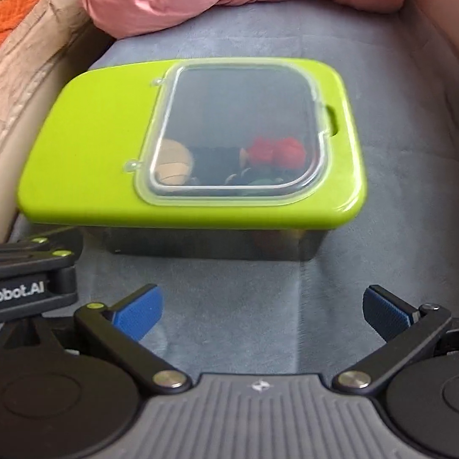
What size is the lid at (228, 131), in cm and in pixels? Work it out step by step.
True size ≈ 18.6 cm
Edge pixels: (147, 132), (327, 131)
Size in the image = √((327 - 147)² + (132 - 131)²) = 180 px
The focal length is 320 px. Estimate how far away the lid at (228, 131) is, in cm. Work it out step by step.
Depth = focal length · true size / size in the image = 320 · 18.6 / 180 = 33.1 cm
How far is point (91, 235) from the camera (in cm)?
40.6
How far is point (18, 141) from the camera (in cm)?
71.7
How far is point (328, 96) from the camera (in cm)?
33.8
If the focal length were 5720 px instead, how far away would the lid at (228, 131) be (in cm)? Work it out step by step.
Depth = focal length · true size / size in the image = 5720 · 18.6 / 180 = 591.1 cm
